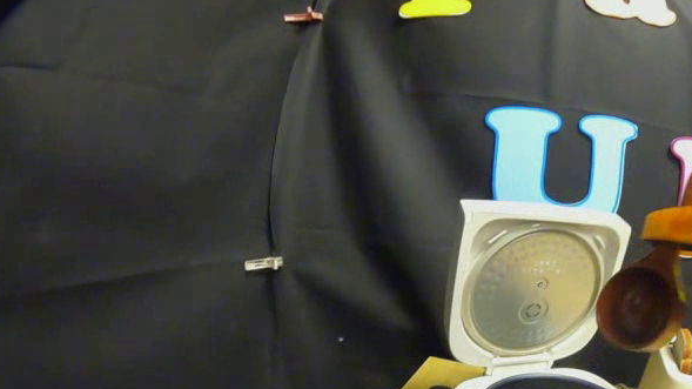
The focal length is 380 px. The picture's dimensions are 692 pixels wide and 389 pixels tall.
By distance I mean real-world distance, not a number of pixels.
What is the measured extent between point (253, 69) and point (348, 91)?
0.244 metres

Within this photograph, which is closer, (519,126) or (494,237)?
(494,237)

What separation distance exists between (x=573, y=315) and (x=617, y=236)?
5.73 inches

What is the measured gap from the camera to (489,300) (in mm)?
412

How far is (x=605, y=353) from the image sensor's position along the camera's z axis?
610mm

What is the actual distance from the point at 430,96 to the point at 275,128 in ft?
1.236

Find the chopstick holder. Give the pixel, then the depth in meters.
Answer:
(685,383), 0.302 meters

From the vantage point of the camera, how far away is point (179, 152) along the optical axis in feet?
2.390

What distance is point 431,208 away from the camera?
0.806 metres

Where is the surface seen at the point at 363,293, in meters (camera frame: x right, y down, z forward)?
(0.038, 0.264, 0.867)

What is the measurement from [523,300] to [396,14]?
83.6 cm

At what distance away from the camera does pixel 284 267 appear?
91.8 centimetres

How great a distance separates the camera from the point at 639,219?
24.17 inches

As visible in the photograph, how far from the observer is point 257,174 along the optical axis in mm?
889

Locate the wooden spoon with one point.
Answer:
(644, 301)

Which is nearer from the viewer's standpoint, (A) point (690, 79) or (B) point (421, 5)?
(A) point (690, 79)

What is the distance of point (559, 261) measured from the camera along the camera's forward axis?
39.9 cm

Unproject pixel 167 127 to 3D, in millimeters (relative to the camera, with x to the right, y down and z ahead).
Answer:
(-372, -173, 702)
